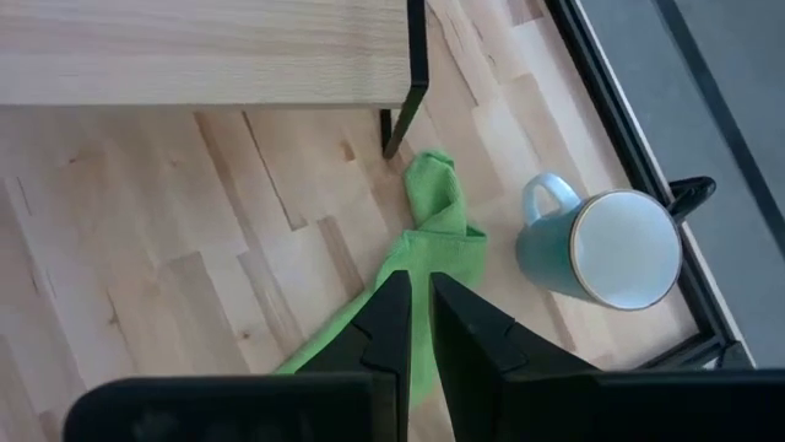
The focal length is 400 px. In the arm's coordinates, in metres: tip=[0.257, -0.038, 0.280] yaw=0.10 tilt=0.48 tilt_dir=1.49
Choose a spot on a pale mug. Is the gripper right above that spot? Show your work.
Pale mug: at (599, 247)
Spot straight below the gripper: (375, 272)
Error right in the image ≈ 0.165 m
Error up in the image ≈ 0.020 m
Image right, in the arm's axes = (cos(yaw), sin(yaw)) = (cos(0.10), sin(0.10)) = (0.995, 0.100)
Image up, in the arm's axes = (-sin(yaw), cos(yaw)) = (-0.100, 0.995)
Move = error right × image right + error up × image up = 0.165 × (0.995, 0.100) + 0.020 × (-0.100, 0.995) = (0.162, 0.036) m
Goal = tip + move = (0.257, -0.038) + (0.162, 0.036) = (0.419, -0.002) m
Distance to move = √(0.162² + 0.036²) = 0.166 m
Lined up (within 0.02 m)? 0.166 ≥ 0.02, so no
